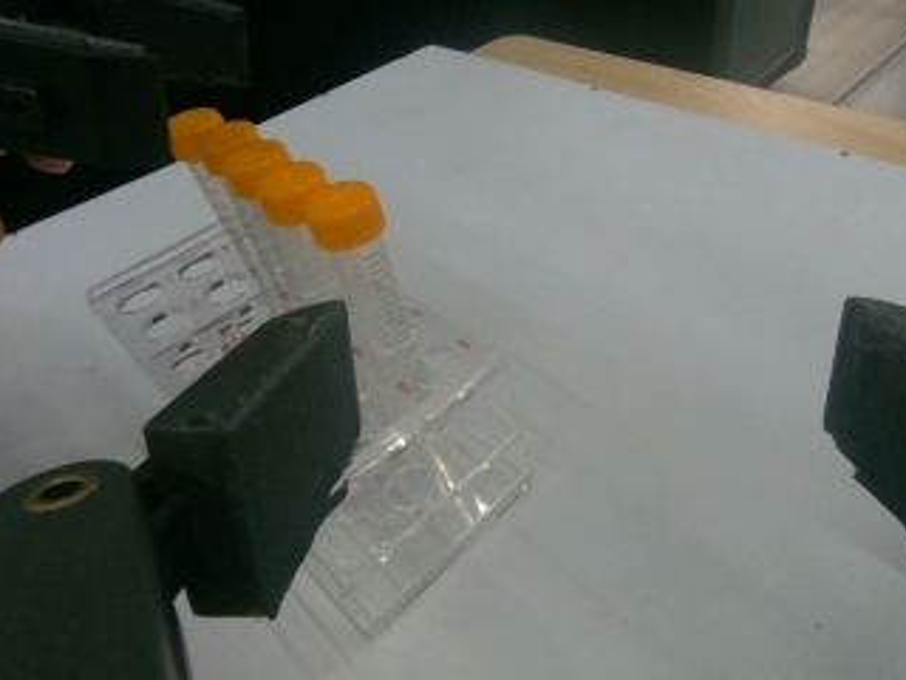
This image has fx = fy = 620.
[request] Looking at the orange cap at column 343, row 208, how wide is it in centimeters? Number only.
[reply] 1.9
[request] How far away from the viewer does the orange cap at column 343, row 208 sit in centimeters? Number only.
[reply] 16.7
